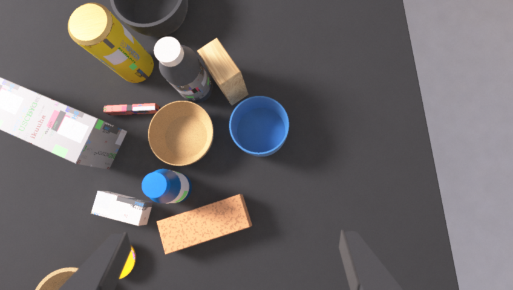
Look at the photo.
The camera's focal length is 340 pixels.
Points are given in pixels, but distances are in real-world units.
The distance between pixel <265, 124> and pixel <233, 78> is 9.7 centimeters.
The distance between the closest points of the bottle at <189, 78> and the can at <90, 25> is 4.8 centimeters.
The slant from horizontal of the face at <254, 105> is 85 deg.
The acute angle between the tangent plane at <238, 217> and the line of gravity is 90 deg.
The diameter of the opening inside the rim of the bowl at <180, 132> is 8.7 centimeters.
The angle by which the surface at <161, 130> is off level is 49 deg.
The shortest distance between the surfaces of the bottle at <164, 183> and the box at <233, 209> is 1.7 centimeters.
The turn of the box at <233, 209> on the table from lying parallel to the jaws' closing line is 17 deg.
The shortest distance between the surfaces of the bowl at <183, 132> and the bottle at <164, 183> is 0.8 centimeters.
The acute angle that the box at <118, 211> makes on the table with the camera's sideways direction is 13 deg.
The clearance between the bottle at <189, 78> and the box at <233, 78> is 0.4 centimeters.
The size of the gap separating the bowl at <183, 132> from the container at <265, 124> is 2.5 centimeters.
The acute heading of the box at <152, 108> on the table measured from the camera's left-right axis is 1 deg.
